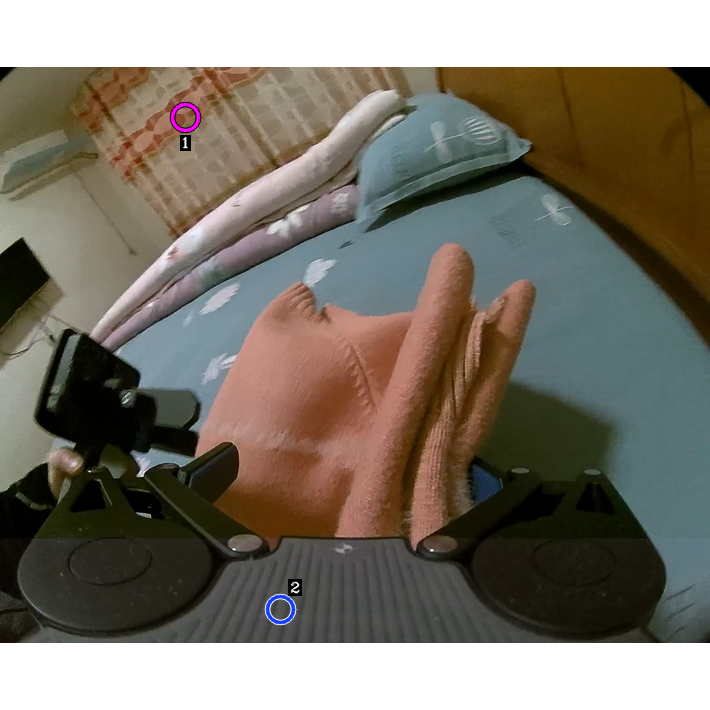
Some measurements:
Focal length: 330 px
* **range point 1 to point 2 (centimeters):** 295
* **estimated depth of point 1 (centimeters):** 179
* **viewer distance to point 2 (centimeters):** 4
